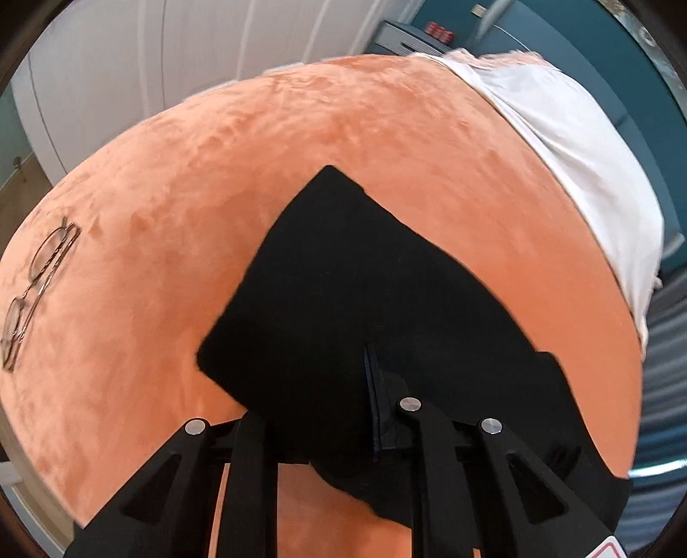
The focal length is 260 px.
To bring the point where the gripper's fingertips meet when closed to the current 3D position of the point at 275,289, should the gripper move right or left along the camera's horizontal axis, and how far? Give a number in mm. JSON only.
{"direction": "left", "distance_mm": 41}

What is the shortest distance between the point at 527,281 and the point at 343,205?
0.280 metres

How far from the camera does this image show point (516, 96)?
0.642 m

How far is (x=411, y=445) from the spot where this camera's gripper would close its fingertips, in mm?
68

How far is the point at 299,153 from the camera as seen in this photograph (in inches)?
8.79

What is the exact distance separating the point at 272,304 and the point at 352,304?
0.050m

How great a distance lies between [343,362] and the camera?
15.1 cm

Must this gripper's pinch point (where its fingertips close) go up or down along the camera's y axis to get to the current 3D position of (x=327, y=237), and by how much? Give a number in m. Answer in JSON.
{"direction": "up", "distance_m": 0.069}

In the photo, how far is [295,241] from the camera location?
168 mm

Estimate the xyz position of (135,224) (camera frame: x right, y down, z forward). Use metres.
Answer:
(-0.153, -0.047, 0.144)

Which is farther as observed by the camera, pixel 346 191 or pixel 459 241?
pixel 459 241

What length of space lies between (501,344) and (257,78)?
1.380ft

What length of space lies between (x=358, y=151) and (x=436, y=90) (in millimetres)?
409

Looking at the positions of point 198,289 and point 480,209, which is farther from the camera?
point 480,209

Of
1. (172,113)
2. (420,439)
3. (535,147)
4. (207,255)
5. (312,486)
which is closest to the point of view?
(420,439)

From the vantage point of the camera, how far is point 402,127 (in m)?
0.314

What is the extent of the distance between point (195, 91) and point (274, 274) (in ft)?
3.305

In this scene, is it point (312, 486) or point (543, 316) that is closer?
point (312, 486)

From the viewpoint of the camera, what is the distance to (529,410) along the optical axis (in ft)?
0.639

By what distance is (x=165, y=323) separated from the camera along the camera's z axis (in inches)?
5.32

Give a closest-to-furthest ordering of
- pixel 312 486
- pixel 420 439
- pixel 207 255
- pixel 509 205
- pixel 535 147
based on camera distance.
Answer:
pixel 420 439 < pixel 312 486 < pixel 207 255 < pixel 509 205 < pixel 535 147

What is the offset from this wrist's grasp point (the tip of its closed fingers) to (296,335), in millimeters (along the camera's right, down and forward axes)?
(-28, -8, 16)

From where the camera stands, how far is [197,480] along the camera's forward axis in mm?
46

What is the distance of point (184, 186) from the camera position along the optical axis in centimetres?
16.9

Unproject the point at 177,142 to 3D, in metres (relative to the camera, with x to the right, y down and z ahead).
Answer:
(-0.154, -0.133, 0.179)

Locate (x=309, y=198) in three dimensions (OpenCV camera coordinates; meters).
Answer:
(-0.027, -0.066, 0.186)

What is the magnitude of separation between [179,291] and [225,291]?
0.031 m
